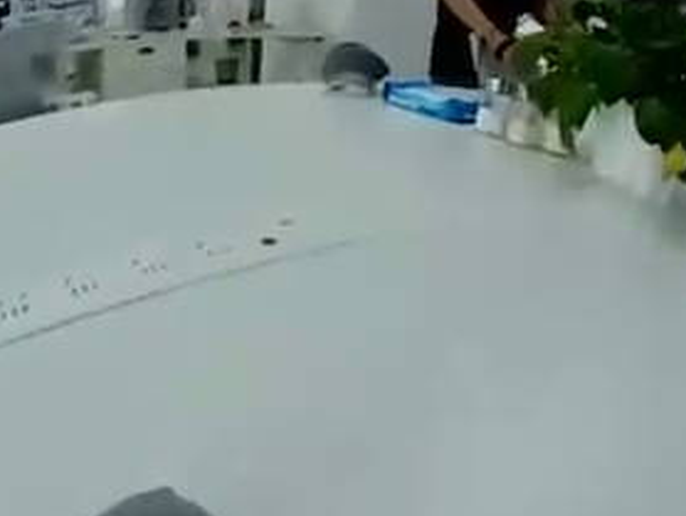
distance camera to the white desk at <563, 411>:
213 millimetres
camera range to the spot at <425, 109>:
740 millimetres
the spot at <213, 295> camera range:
266 millimetres
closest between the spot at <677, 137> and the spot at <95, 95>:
the spot at <677, 137>
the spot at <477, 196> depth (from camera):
453 millimetres
